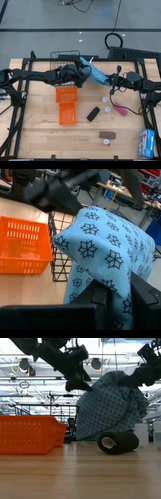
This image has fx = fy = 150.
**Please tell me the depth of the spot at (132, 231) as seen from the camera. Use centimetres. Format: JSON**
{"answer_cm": 10.2}

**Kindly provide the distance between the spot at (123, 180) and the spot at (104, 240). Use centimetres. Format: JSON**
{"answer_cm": 14.0}

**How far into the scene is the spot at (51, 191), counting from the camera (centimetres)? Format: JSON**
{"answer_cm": 19.0}

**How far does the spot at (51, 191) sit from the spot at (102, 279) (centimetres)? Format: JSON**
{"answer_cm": 15.4}

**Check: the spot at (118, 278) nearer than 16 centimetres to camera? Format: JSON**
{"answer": true}

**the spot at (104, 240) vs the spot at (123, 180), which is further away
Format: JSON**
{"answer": "spot at (123, 180)"}

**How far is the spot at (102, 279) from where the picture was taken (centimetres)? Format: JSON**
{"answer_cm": 7.5}

